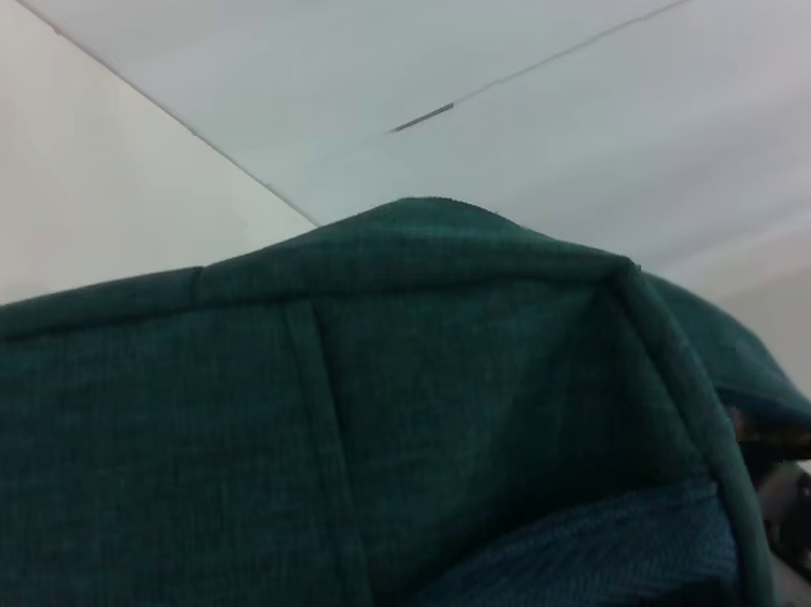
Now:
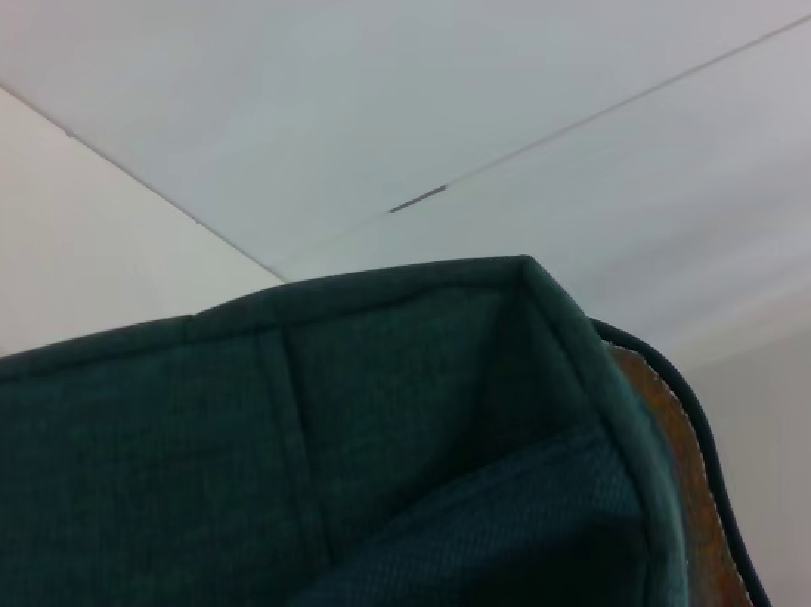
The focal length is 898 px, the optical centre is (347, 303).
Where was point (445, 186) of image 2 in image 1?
[451, 105]
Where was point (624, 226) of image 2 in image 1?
[633, 154]
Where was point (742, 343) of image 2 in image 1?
[744, 280]
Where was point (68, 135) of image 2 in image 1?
[56, 33]
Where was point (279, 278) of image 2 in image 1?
[280, 198]
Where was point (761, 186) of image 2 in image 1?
[777, 116]
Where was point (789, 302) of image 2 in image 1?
[795, 239]
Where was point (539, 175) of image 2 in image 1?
[550, 95]
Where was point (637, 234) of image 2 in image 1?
[647, 162]
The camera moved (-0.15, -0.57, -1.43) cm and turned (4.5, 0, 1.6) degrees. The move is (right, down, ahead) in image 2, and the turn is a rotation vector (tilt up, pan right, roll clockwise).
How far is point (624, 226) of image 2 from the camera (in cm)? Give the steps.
In image 1: (633, 154)
Lens distortion: small
Corrected for the turn = (633, 154) rotated by (-4.5, 0, -1.6) degrees = (627, 218)
Disparity in y = 218 - 226 = -8 px, too small to triangulate
Depth ≈ 77.7 cm
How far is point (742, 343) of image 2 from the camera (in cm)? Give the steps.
In image 1: (744, 280)
Lens distortion: small
Corrected for the turn = (744, 280) rotated by (-4.5, 0, -1.6) degrees = (744, 339)
Disparity in y = 339 - 343 = -4 px, too small to triangulate
Depth ≈ 139.6 cm
